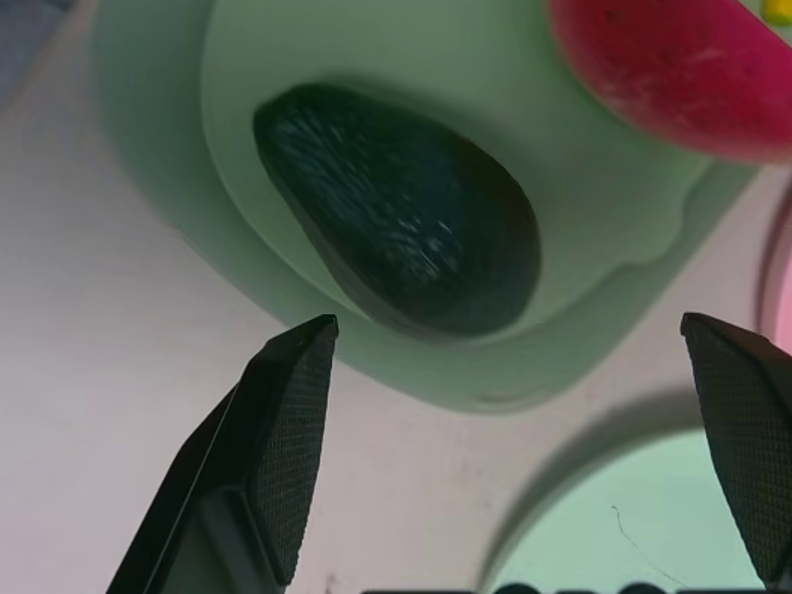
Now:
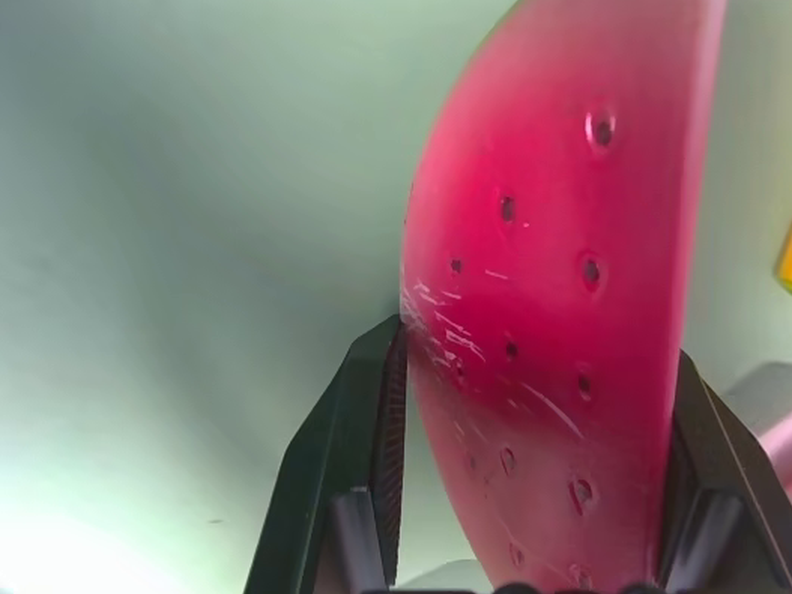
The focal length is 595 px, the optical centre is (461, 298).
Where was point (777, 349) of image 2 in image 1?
hidden
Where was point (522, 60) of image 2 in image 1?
out of view
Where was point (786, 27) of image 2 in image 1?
out of view
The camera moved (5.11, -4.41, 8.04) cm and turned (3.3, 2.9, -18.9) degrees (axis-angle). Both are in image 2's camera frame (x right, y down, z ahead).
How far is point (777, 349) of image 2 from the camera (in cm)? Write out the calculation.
In image 1: hidden, so can't triangulate
Estimated depth ≈ 16.4 cm
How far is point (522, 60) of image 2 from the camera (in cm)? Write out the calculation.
In image 1: out of view, so can't triangulate
Estimated depth ≈ 8.3 cm
